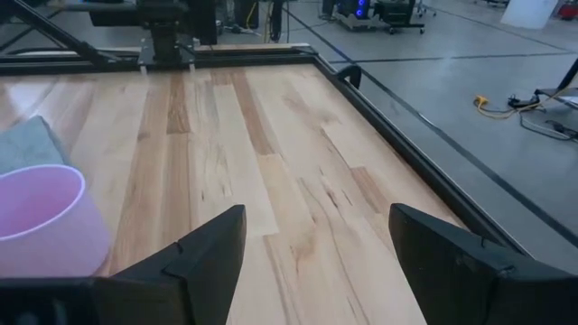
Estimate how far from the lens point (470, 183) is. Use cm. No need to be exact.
Looks like 178 centimetres.

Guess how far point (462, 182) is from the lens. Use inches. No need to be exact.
Estimated at 70 inches.

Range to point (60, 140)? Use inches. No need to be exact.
Close to 18 inches.

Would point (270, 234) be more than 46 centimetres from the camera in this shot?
No.

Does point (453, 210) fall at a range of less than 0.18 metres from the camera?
No.

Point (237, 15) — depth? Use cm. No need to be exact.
The depth is 359 centimetres.

